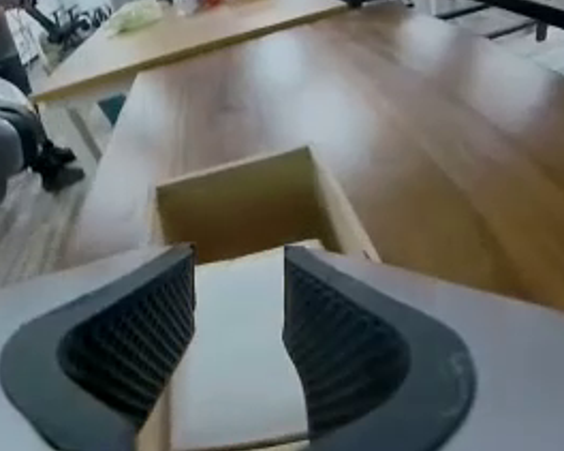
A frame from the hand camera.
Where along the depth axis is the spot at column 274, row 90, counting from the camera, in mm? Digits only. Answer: 407
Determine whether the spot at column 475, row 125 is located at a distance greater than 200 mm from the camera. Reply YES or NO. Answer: YES
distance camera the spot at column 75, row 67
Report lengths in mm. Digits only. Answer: 642
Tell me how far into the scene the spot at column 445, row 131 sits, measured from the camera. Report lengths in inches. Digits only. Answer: 11.5
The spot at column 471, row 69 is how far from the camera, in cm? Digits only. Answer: 34.8
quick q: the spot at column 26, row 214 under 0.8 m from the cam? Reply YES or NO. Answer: NO
